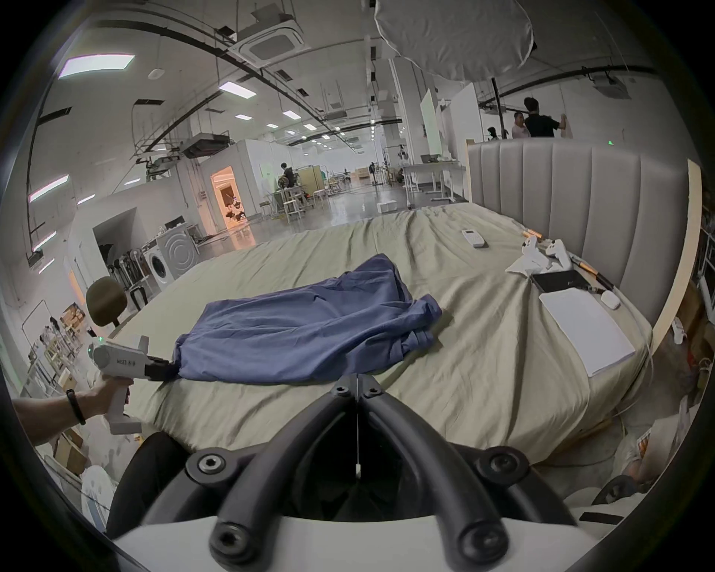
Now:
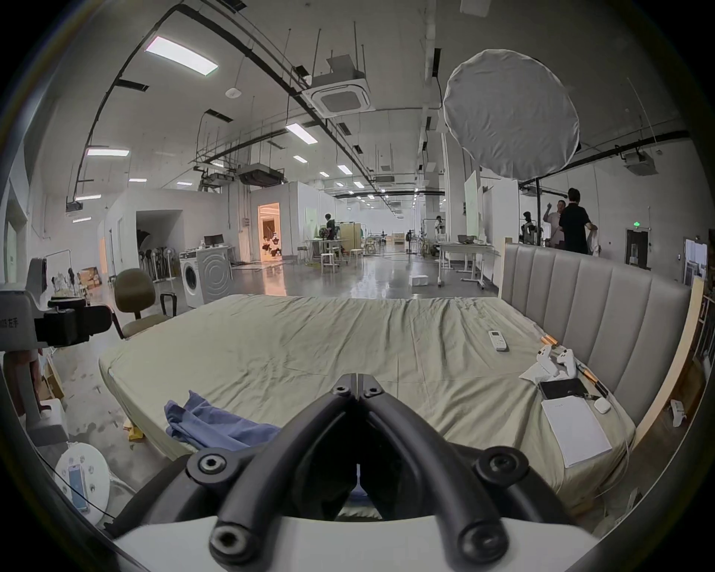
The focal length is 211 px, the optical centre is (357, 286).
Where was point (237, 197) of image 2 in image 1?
[187, 174]
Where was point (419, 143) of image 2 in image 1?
[366, 74]
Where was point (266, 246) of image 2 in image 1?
[229, 213]
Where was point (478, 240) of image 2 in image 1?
[442, 157]
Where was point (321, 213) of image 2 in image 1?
[276, 165]
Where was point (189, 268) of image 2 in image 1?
[154, 258]
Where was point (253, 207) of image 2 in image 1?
[206, 179]
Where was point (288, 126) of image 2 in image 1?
[222, 87]
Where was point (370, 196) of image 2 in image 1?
[325, 136]
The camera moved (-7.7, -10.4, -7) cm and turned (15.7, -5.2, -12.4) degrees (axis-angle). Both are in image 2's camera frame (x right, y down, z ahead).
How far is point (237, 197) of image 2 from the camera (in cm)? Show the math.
Match in image 1: (187, 174)
Lens distortion: too large to triangulate
Estimated depth ≈ 664.2 cm
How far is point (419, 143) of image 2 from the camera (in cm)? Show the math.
Match in image 1: (366, 74)
Lens distortion: too large to triangulate
Estimated depth ≈ 619.5 cm
